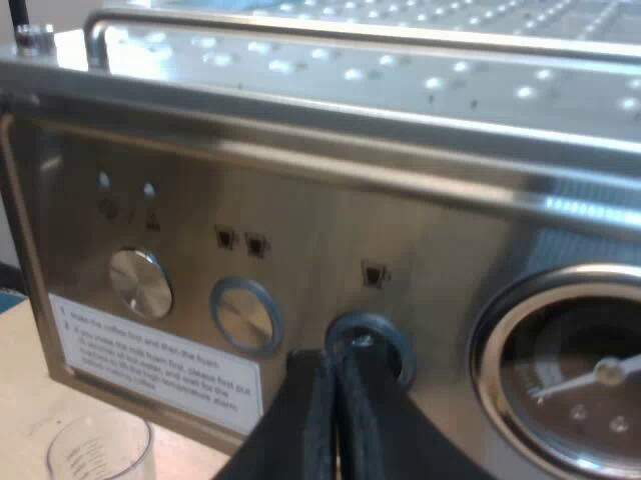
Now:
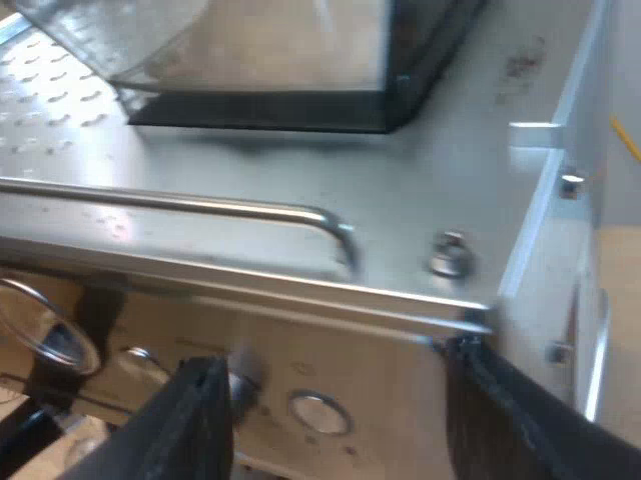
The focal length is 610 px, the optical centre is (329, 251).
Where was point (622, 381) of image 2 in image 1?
out of view
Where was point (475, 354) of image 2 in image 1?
on the gripper
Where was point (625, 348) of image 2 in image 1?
out of view
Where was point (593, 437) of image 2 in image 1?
on the gripper
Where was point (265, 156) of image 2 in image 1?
out of view
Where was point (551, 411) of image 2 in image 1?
on the gripper
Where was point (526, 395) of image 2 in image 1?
on the gripper
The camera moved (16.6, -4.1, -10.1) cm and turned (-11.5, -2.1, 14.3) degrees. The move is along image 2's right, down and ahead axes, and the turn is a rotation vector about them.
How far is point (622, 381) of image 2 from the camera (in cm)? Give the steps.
Match in image 1: out of view, so can't triangulate
Estimated depth ≈ 45.9 cm
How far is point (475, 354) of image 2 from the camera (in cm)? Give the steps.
Match in image 1: it moves with the camera, so can't triangulate
Estimated depth ≈ 11.1 cm
